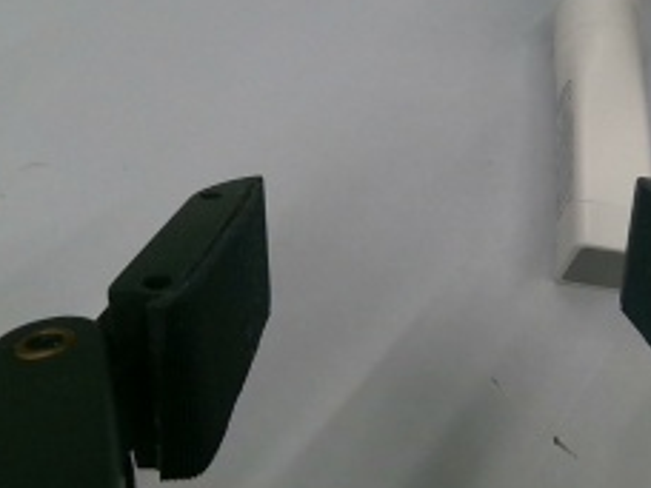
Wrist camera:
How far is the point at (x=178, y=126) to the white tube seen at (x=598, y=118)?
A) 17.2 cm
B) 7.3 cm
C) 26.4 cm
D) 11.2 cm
D
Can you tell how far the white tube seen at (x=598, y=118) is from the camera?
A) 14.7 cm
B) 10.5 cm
A
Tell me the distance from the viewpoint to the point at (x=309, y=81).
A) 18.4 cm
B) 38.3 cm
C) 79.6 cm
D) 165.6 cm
A
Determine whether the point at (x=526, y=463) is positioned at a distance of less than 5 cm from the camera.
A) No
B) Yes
A
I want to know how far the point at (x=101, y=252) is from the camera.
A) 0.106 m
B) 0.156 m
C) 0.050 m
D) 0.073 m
B
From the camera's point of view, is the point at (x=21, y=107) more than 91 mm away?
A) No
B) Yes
B
